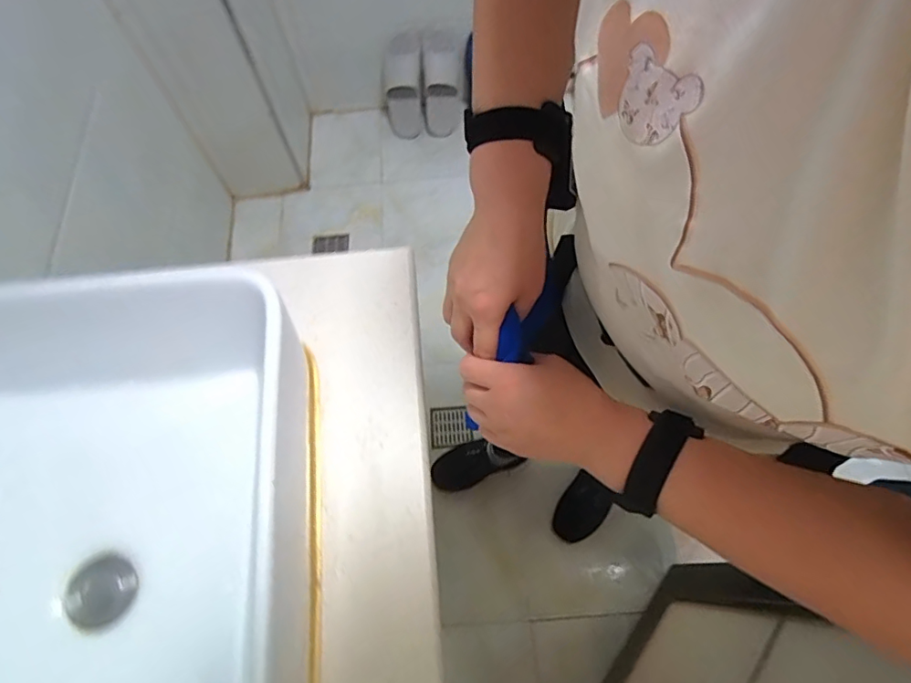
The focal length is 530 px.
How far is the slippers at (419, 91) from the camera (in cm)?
155.2
